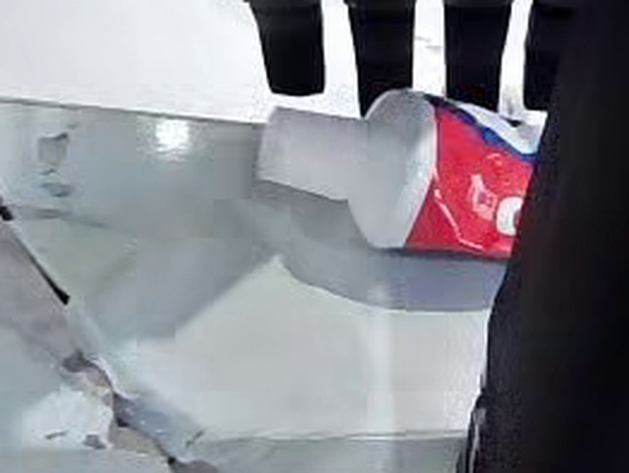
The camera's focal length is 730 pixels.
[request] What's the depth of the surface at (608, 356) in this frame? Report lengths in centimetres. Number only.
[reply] 4.8
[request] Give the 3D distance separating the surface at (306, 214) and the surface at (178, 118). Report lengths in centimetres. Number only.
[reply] 4.1
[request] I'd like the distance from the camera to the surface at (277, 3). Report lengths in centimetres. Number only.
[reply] 12.3
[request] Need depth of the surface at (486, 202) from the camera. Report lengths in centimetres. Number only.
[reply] 13.3
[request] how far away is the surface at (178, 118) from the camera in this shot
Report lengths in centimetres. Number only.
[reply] 17.6
